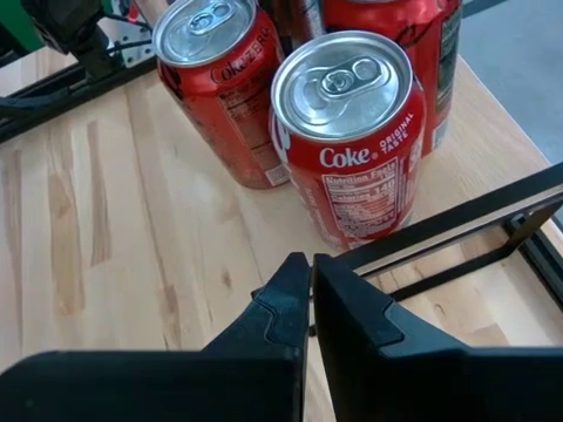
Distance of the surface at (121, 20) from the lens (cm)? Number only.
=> 58.9
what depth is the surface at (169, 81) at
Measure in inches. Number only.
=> 7.3
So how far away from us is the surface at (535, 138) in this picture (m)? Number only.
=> 1.239
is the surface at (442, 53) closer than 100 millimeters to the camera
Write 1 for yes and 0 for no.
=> 0
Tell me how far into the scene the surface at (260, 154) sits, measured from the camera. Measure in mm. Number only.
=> 231
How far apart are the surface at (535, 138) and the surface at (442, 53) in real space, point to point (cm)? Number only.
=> 130.8
